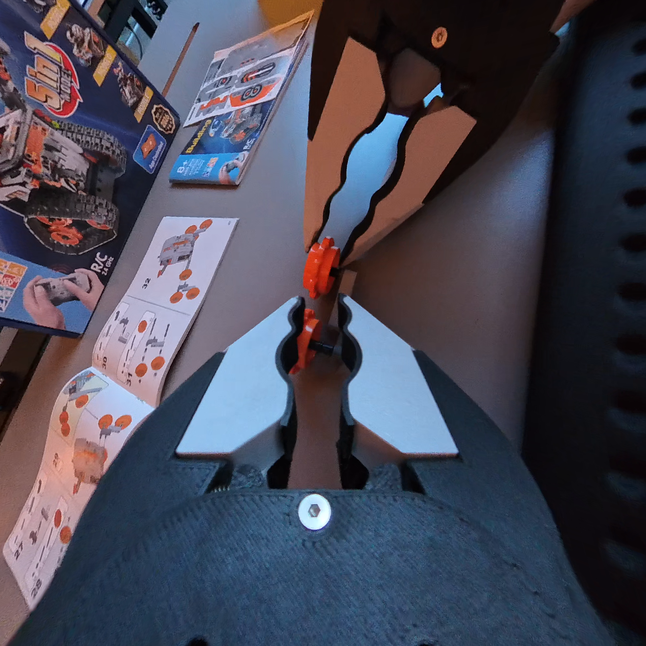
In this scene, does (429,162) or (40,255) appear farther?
(40,255)

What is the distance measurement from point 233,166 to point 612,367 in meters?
0.319

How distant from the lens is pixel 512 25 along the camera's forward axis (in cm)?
10.3

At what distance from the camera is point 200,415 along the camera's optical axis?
73mm

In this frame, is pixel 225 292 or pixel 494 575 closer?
pixel 494 575

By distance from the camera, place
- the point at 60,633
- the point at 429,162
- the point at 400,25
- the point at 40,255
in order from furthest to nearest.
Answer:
the point at 40,255
the point at 429,162
the point at 400,25
the point at 60,633

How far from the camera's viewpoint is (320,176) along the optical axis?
14.6cm

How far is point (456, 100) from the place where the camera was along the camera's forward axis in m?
0.124

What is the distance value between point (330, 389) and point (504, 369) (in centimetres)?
9.3

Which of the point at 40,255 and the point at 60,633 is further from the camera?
the point at 40,255

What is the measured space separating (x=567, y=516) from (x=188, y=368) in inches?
9.42

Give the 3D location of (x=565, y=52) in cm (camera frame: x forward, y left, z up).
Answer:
(16.5, -14.8, 16.5)

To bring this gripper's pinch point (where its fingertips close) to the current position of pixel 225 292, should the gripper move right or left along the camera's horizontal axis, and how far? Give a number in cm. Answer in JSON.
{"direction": "left", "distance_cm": 8.4}

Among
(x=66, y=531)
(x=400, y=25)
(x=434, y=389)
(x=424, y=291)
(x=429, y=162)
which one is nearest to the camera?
(x=434, y=389)

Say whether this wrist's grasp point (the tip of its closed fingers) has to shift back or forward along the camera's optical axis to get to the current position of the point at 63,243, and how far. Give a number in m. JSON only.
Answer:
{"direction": "forward", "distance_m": 0.134}

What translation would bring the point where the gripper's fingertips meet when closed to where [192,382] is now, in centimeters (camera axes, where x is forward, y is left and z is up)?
(-7.0, 3.9, -3.3)

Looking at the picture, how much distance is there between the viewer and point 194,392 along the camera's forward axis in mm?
80

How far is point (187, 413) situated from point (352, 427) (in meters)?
0.045

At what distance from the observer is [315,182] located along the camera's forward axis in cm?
14.8

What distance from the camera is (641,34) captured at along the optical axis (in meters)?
0.132

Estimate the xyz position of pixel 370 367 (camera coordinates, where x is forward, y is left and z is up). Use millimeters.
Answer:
(88, -15, -14)

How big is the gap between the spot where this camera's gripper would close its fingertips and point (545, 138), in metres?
0.159

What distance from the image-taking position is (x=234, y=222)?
0.836 feet

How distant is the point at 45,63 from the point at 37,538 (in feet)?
1.429

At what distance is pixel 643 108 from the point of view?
0.401 ft

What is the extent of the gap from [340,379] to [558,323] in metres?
0.109

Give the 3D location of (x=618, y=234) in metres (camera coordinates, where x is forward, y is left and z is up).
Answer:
(0.112, -0.122, 0.037)
